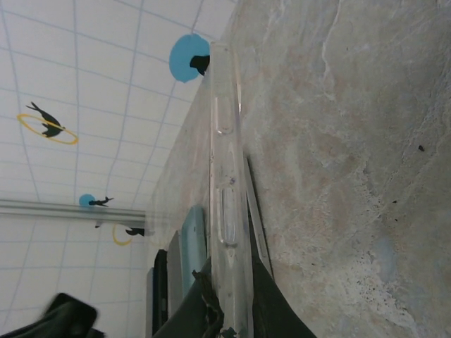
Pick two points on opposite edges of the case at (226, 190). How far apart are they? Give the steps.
Actual size ~ 1.2 cm
Opposite edges: (209, 192), (243, 189)
Size in pixels = sqrt((243 - 209)**2 + (192 - 189)**2) = 34 px
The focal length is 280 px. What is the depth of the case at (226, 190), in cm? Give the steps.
Distance from the camera = focal length * actual size / size in pixels = 280 * 1.2 / 34 = 9.9 cm
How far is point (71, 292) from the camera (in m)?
0.694
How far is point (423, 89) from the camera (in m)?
0.119
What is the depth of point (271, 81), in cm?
24.2
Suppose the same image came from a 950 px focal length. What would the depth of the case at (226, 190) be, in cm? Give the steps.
Distance from the camera = focal length * actual size / size in pixels = 950 * 1.2 / 34 = 33.5 cm
